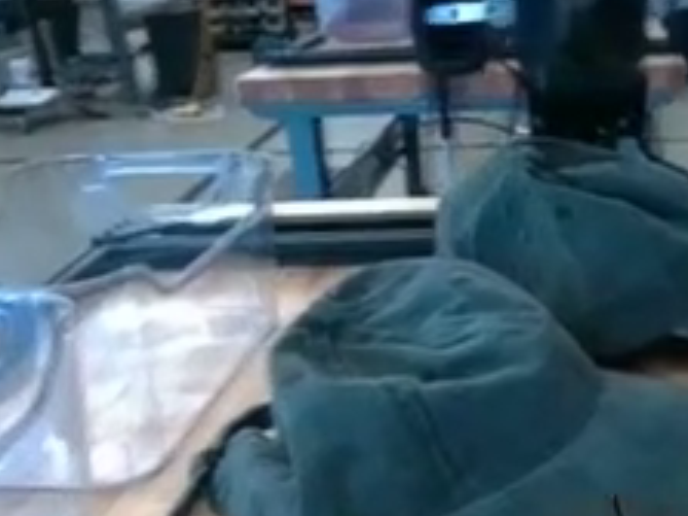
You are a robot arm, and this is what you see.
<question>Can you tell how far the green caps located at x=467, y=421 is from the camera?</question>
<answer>Approximately 40.1 centimeters.</answer>
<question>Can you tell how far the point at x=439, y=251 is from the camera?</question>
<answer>Approximately 60.6 centimeters.</answer>
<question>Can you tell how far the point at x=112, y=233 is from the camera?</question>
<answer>Approximately 78.9 centimeters.</answer>
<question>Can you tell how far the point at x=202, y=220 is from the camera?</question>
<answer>Approximately 78.2 centimeters.</answer>
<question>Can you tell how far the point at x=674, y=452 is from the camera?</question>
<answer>Approximately 40.1 centimeters.</answer>
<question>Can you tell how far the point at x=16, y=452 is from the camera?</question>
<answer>Approximately 39.8 centimeters.</answer>
